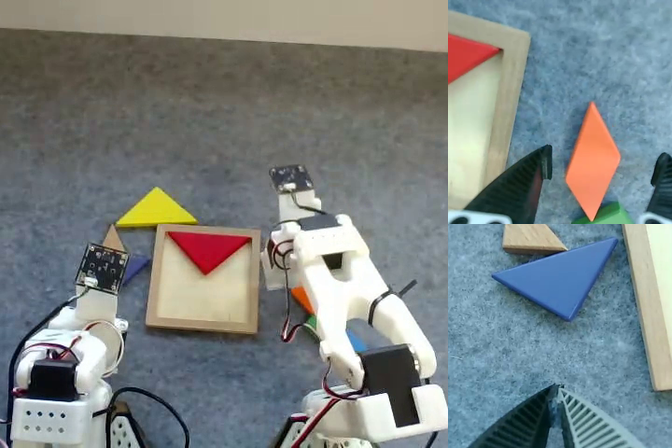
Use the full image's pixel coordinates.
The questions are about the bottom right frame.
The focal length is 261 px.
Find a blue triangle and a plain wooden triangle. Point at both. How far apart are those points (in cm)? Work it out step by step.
Blue triangle: pixel (560, 278), depth ≈ 12.7 cm
Plain wooden triangle: pixel (529, 235), depth ≈ 13.2 cm
Gap across the image ≈ 2.7 cm
Depth gap = 13.2 − 12.7 = 0.5 cm
Total distance = √(gap across the image² + depth gap²) = √(2.7² + 0.5²) = 2.7 cm
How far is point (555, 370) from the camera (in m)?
0.13
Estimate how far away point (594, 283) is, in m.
0.13
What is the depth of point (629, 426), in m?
0.13
